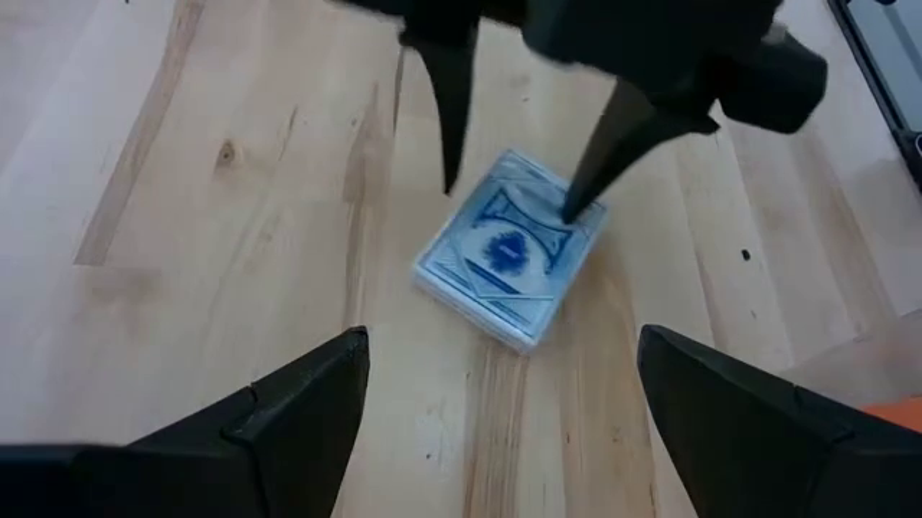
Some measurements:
Seen from the camera, the blue card pack lies at a depth of 220 millimeters.
The blue card pack is approximately 63 millimeters in width.
